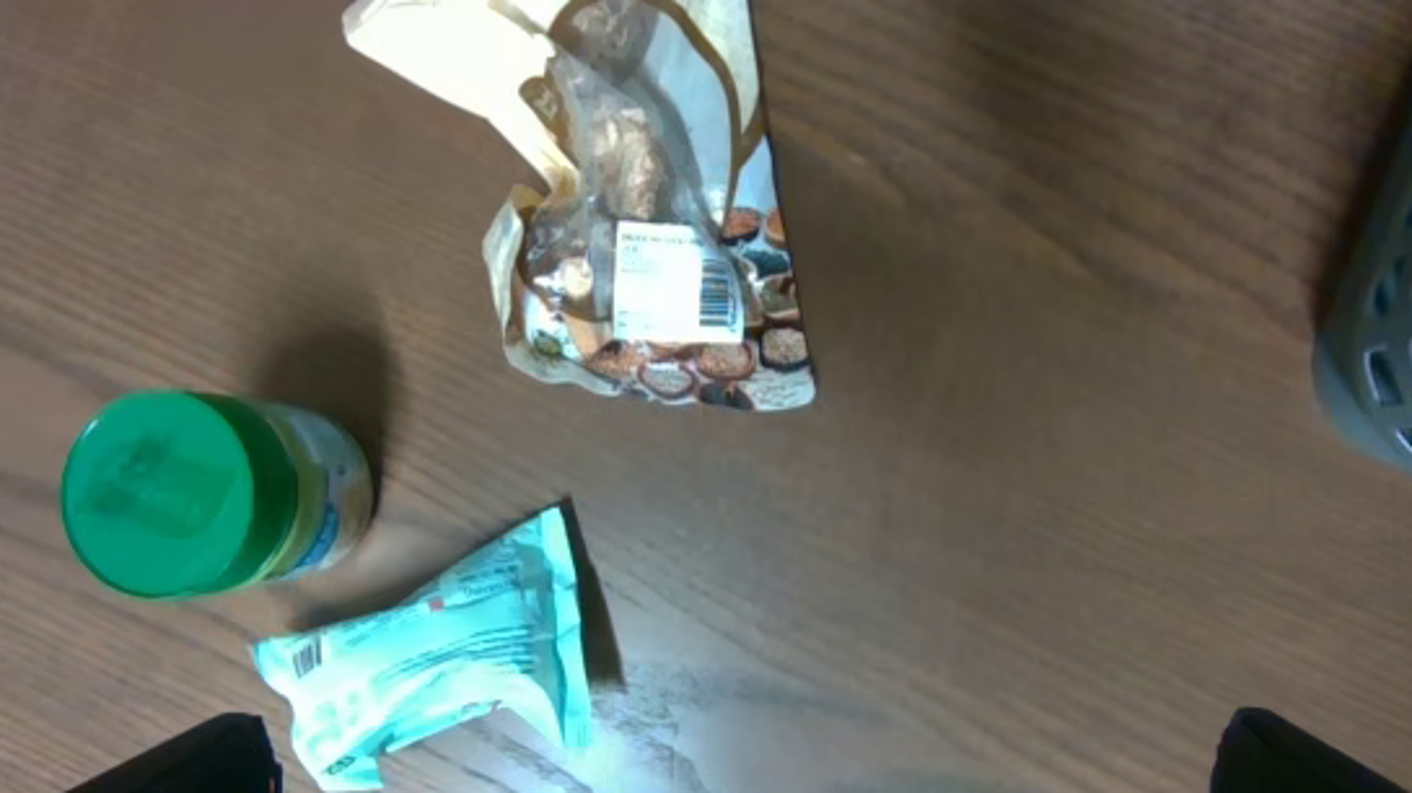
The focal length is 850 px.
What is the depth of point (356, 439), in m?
0.338
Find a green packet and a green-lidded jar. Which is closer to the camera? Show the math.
Green packet: pixel (470, 649), depth ≈ 28.7 cm
Green-lidded jar: pixel (216, 501), depth ≈ 25.5 cm
Depths: 25.5 < 28.7
Answer: green-lidded jar
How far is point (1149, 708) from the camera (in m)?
0.305
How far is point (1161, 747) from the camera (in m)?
0.304
